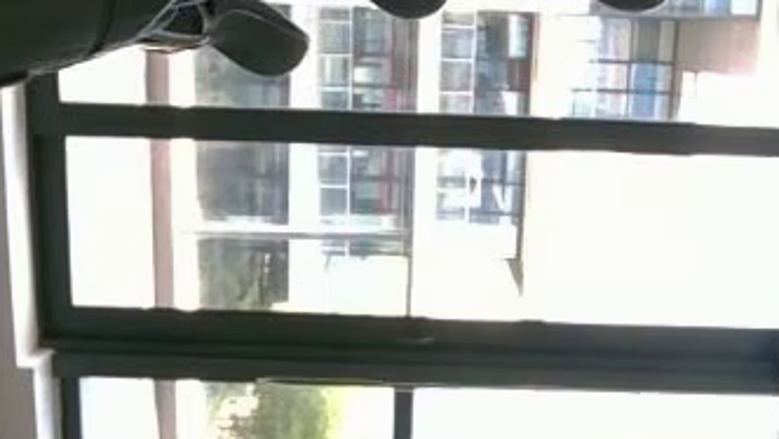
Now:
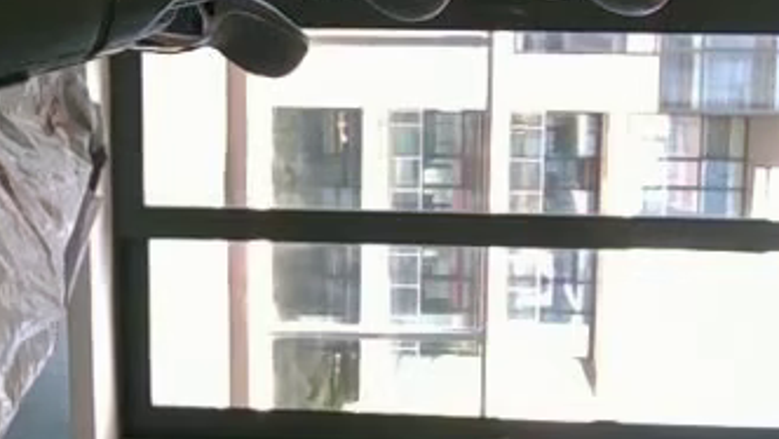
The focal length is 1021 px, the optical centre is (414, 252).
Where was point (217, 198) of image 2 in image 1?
[138, 95]
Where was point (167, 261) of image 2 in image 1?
[86, 159]
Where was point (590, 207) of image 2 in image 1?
[519, 109]
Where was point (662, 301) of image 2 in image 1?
[590, 203]
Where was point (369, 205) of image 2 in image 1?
[297, 104]
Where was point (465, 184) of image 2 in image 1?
[395, 83]
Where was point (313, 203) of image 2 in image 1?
[239, 101]
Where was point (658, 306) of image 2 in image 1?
[585, 207]
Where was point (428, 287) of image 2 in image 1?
[357, 188]
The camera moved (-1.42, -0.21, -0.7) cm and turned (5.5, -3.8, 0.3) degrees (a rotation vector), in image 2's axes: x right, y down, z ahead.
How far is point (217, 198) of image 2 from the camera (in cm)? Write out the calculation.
In image 1: (138, 95)
Lens distortion: small
Without the rotation = (138, 95) rotated by (-5.5, 3.8, -0.3) degrees = (211, 197)
Parallax in x = 211 - 217 = -6 px, too small to triangulate
Depth by eye ≈ 212.5 cm
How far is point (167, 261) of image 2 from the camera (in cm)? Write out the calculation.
In image 1: (86, 159)
Lens distortion: small
Without the rotation = (86, 159) rotated by (-5.5, 3.8, -0.3) degrees = (160, 260)
Parallax in x = 160 - 167 = -7 px, too small to triangulate
Depth by eye ≈ 217.0 cm
